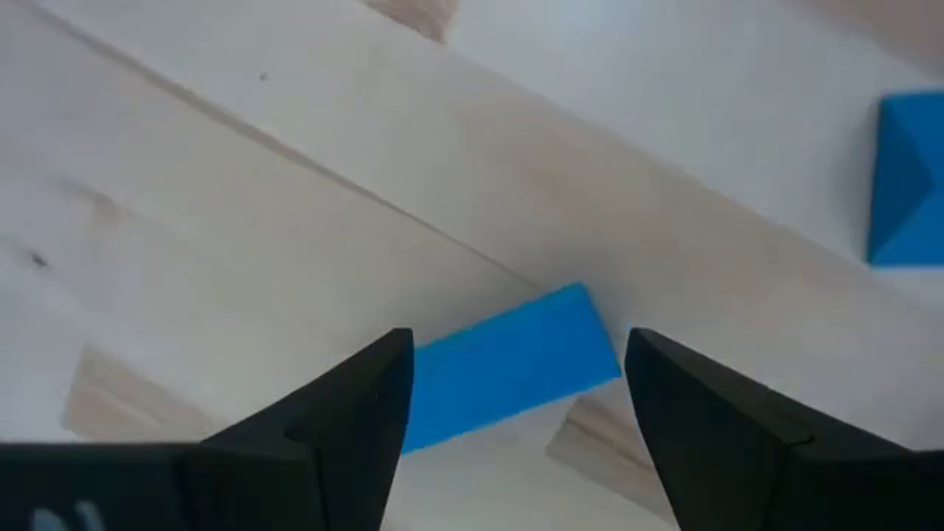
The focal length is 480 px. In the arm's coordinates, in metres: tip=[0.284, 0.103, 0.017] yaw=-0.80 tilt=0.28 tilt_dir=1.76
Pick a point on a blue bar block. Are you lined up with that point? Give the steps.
Blue bar block: at (502, 368)
Spot straight below the gripper: (534, 325)
Error right in the picture ≈ -0.008 m
Error up in the picture ≈ -0.011 m
Picture right, in the arm's axes = (cos(yaw), sin(yaw)) = (cos(-0.80), sin(-0.80)) = (0.697, -0.717)
Picture up, in the arm's axes = (-sin(yaw), cos(yaw)) = (0.717, 0.697)
Move = error right × picture right + error up × picture up = -0.008 × (0.697, -0.717) + (-0.011) × (0.717, 0.697) = (-0.013, -0.002) m
Target = tip + move = (0.284, 0.103) + (-0.013, -0.002) = (0.271, 0.101) m
Length of the move = √((-0.013)² + (-0.002)²) = 0.013 m
Lined up (within 0.02 m)? 0.013 < 0.02, so yes
